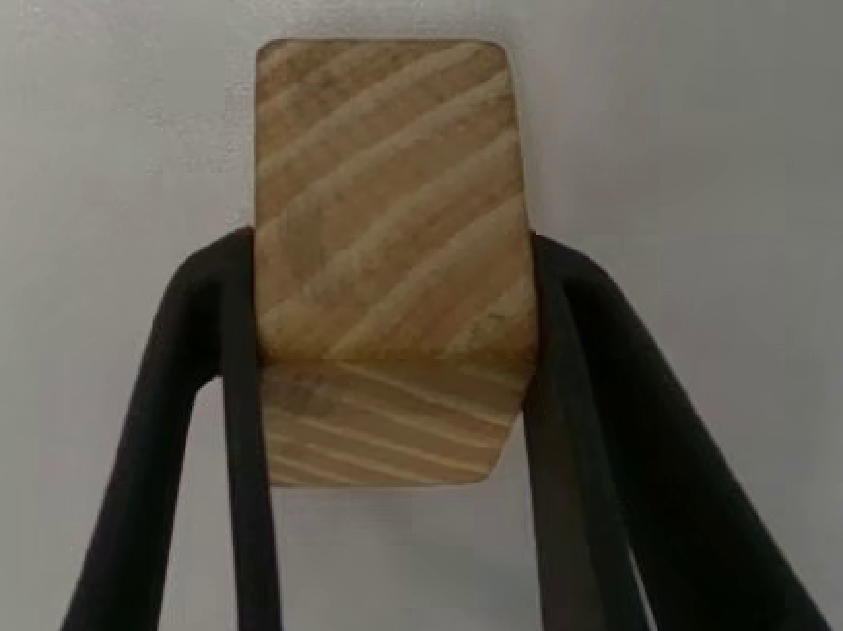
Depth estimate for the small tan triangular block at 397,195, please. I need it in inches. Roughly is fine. approx. 5 in
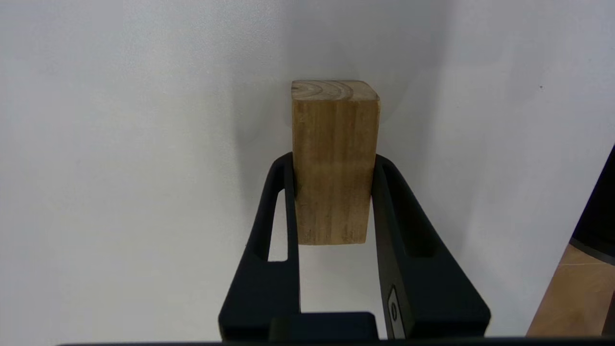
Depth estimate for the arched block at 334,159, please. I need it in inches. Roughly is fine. approx. 4 in
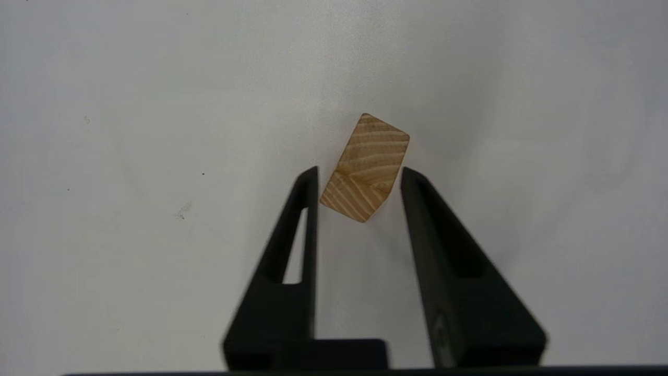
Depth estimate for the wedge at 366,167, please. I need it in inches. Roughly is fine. approx. 6 in
